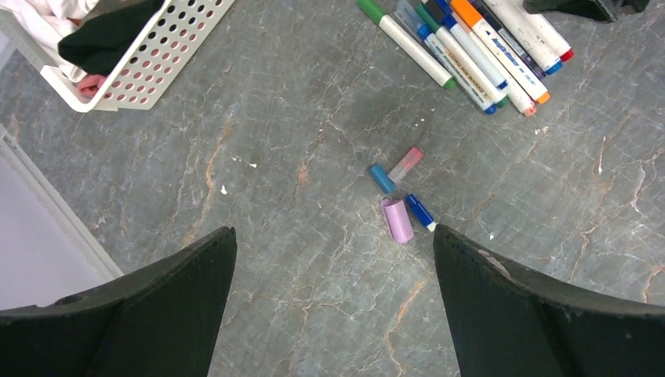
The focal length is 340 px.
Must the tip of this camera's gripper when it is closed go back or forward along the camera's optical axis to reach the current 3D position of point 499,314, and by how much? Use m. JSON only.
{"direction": "back", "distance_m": 0.062}

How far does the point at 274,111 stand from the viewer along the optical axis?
0.361 m

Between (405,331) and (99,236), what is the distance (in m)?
0.393

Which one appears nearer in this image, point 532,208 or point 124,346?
point 124,346

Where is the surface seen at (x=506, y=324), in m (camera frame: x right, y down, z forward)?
(0.042, 0.034, 0.083)

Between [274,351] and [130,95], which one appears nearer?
[130,95]

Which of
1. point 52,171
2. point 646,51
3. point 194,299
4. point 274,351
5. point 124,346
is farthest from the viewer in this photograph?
point 52,171

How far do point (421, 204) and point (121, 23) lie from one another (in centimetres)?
30.9

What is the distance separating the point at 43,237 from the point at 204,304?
0.488 meters

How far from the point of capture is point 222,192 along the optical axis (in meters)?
0.385

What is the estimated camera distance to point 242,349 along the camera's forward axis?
0.403m

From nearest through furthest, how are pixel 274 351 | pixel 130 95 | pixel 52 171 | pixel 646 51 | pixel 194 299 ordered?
1. pixel 194 299
2. pixel 646 51
3. pixel 130 95
4. pixel 274 351
5. pixel 52 171

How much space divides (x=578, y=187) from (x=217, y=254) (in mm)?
324

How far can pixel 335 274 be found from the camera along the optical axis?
36.8 cm

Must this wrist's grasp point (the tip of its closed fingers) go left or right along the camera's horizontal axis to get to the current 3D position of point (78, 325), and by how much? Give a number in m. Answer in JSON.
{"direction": "left", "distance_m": 0.043}

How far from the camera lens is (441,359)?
35.3 centimetres

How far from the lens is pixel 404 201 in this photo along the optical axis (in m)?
0.343

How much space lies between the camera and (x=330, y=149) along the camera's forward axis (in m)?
0.353

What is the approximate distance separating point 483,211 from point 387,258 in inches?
4.19

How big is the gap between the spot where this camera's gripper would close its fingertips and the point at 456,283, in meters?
0.056

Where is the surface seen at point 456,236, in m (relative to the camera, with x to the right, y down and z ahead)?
(0.043, 0.017, 0.123)

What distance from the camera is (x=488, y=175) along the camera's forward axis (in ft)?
1.061

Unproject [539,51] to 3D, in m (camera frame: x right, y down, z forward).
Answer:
(0.174, -0.119, 0.290)

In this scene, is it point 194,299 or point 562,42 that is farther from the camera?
point 562,42

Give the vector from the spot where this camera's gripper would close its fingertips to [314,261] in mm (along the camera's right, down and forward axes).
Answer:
(-24, 60, 222)

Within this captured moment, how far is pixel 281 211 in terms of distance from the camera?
37.3cm

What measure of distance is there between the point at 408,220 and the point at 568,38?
214 millimetres
